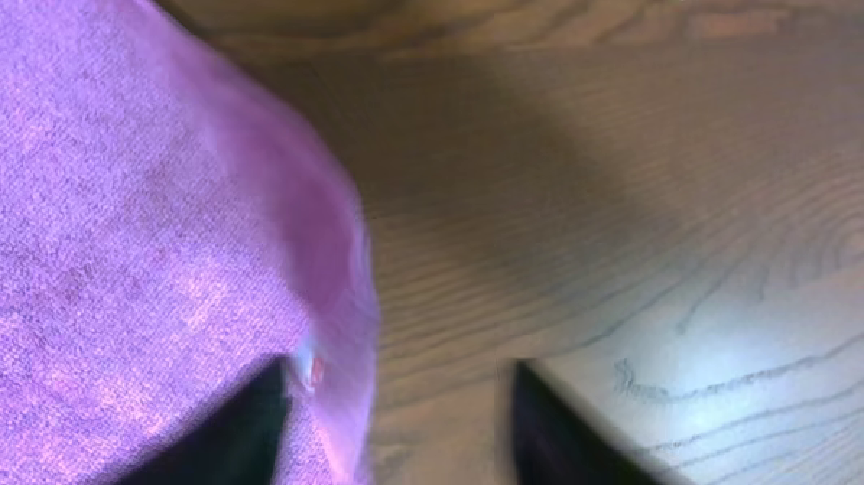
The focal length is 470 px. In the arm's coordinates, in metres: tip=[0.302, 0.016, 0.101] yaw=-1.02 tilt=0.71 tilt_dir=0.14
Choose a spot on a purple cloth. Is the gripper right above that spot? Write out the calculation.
Purple cloth: at (156, 251)
Where the gripper would land: (308, 355)
Gap right in the image ~ -0.063 m
Gap up in the image ~ 0.041 m
Image right, in the arm's axes = (cos(yaw), sin(yaw)) = (cos(-1.02), sin(-1.02)) = (0.523, -0.852)
Image up, in the arm's axes = (-sin(yaw), cos(yaw)) = (0.852, 0.523)
Move = gap right * image right + gap up * image up = -0.063 * (0.523, -0.852) + 0.041 * (0.852, 0.523) = (0.002, 0.075) m
Target = tip + move = (0.302, 0.016) + (0.002, 0.075) = (0.304, 0.091) m
Length of the move = sqrt(0.002**2 + 0.075**2) = 0.075 m
Lined up (within 0.02 m)? 0.075 >= 0.02, so no
